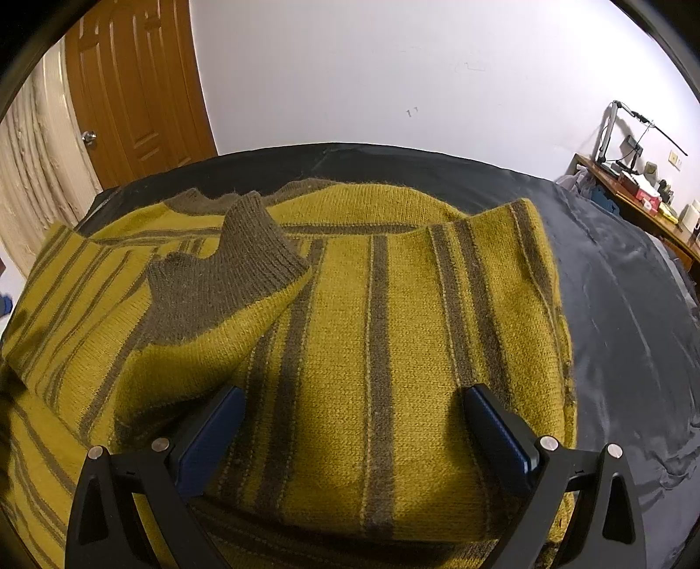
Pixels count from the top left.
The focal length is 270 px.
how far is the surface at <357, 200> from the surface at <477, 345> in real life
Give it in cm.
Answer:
About 14.1cm apart.
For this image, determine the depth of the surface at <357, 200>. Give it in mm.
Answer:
197mm, roughly.
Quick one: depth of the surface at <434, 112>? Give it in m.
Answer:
Depth: 1.046m.
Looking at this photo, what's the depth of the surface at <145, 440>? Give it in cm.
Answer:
Roughly 8.6cm.
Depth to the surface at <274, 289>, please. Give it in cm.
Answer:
That's 13.0cm.
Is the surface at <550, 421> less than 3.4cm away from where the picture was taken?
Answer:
no
